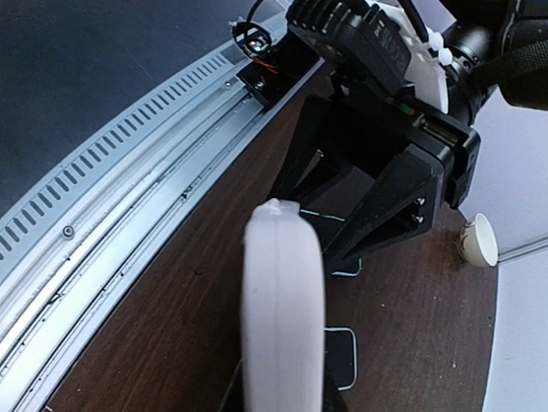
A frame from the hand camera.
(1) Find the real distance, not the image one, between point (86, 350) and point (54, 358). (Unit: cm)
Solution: Approximately 3.0 cm.
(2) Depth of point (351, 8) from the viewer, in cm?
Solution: I'd estimate 10.0 cm.
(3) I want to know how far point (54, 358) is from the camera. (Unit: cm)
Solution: Approximately 21.7 cm.
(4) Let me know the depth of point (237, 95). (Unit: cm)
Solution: Point (237, 95) sits about 42.9 cm away.
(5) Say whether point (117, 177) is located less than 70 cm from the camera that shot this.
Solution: yes
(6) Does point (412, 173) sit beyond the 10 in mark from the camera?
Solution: no
